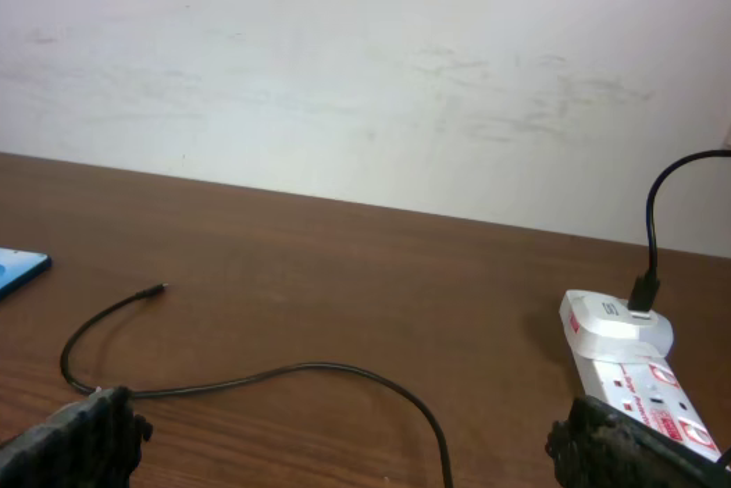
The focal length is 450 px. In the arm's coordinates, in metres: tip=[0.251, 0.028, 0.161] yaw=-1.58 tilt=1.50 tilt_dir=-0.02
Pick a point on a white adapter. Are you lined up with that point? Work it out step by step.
White adapter: pixel (617, 338)
Where the gripper would land, going straight down: below the picture
Gap right in the picture ≈ 0.205 m
Gap up in the picture ≈ 0.195 m
Picture right, in the arm's axes = (cos(yaw), sin(yaw)) = (cos(-1.58), sin(-1.58)) = (-0.009, -1.000)
Picture up, in the arm's axes = (-sin(yaw), cos(yaw)) = (1.000, -0.009)
Move = gap right × picture right + gap up × picture up = 0.205 × (-0.009, -1.000) + 0.195 × (1.000, -0.009) = (0.193, -0.207) m
New position = tip + move = (0.251, 0.028) + (0.193, -0.207) = (0.444, -0.179) m
Distance to move = √(0.193² + (-0.207)²) = 0.283 m
Lined up (within 0.02 m)? 0.283 ≥ 0.02, so no
